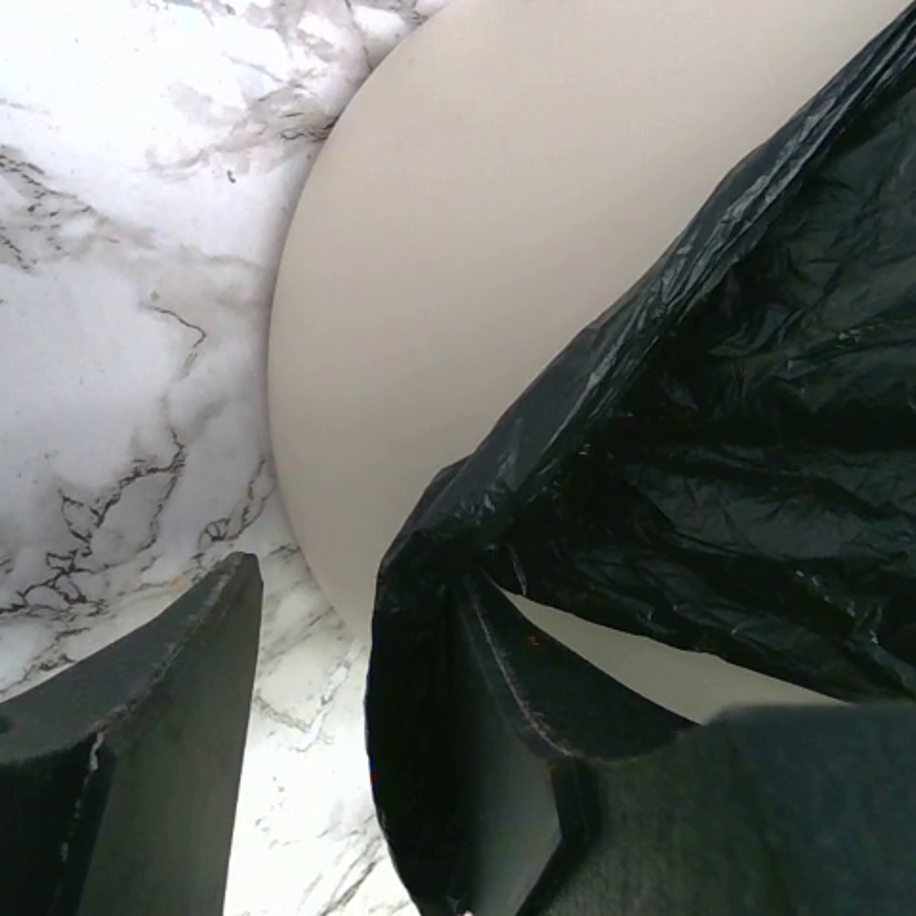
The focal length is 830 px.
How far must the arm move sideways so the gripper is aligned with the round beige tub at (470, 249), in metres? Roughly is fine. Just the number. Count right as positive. 0.02
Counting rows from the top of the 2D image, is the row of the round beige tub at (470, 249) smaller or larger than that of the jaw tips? smaller
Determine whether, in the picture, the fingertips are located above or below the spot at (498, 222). below
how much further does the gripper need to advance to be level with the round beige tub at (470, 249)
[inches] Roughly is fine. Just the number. 2
